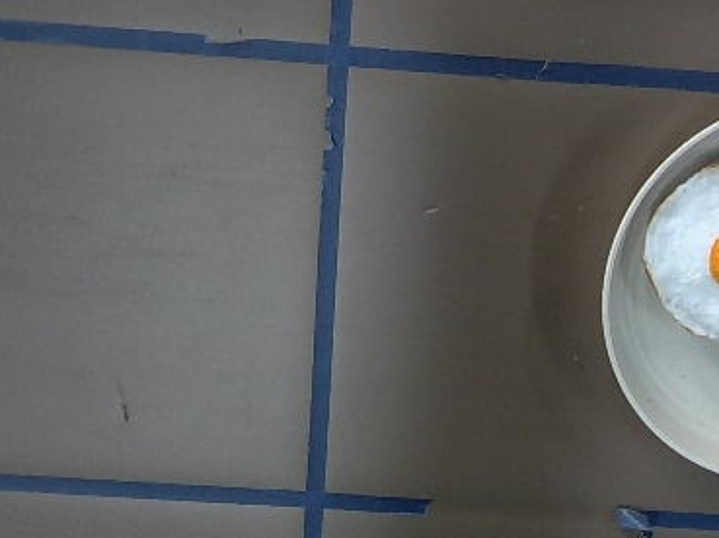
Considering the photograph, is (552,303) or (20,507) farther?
(20,507)

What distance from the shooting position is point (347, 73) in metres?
0.44

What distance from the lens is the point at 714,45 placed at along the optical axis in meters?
0.43

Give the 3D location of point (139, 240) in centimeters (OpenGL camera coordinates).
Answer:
(-11.2, 1.5, -47.4)

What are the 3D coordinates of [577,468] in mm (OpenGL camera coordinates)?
(119, -109, -488)

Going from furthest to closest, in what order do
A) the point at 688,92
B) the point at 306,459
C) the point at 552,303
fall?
the point at 306,459
the point at 552,303
the point at 688,92

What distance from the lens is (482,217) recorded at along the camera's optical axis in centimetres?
45.7

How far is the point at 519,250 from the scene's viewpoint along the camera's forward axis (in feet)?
1.51

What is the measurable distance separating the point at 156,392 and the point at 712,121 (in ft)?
1.05

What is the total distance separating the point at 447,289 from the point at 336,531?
15.2 cm

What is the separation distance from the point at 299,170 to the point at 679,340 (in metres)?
0.21

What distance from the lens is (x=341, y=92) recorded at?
1.466 ft

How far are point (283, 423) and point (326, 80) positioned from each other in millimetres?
184

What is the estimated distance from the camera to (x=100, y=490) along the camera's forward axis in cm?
51.3

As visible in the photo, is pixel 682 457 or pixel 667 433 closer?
pixel 667 433

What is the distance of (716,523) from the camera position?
1.611 ft

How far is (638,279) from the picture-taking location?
1.460 ft

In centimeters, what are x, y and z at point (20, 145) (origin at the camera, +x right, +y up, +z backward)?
(-16.8, 6.2, -46.6)

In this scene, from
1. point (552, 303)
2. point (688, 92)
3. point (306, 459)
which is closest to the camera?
point (688, 92)

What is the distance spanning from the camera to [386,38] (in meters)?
0.44

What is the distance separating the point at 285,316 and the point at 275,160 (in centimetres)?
8.2

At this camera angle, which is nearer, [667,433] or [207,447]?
[667,433]

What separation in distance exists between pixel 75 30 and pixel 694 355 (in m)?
0.35
